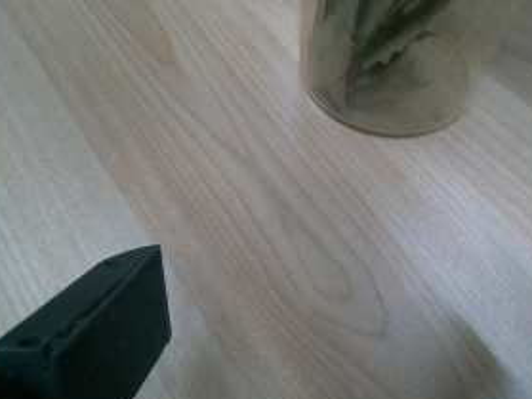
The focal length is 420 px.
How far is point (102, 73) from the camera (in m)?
0.147
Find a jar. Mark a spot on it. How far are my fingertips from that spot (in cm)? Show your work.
Where the fingertips would meet: pixel (352, 253), depth ≈ 11.2 cm
Jar: pixel (399, 62), depth ≈ 11.4 cm
Forward = object depth − fingertip depth = 11.4 − 11.2 = 0.2 cm
Right of the fingertips ≈ 1.3 cm
Down from the fingertips ≈ -5.3 cm
Distance = √(forward² + right² + down²) = √(0.2² + 1.3² + (-5.3)²) = 5.5 cm
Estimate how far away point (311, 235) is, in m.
0.124
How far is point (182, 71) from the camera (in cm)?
14.9
